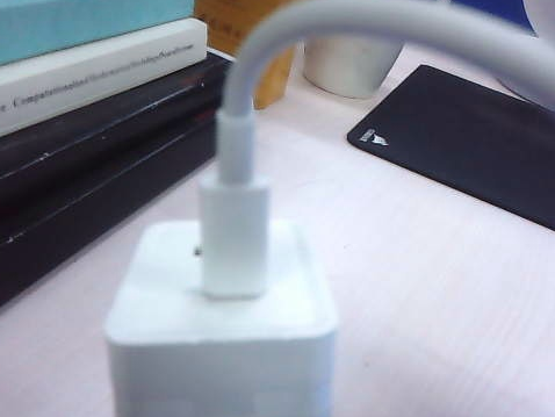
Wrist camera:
what is distance of the surface at x=110, y=288 to the camera
Use centimetres. about 23.5 cm
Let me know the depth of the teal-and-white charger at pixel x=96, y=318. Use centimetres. There isn't a teal-and-white charger in this view.
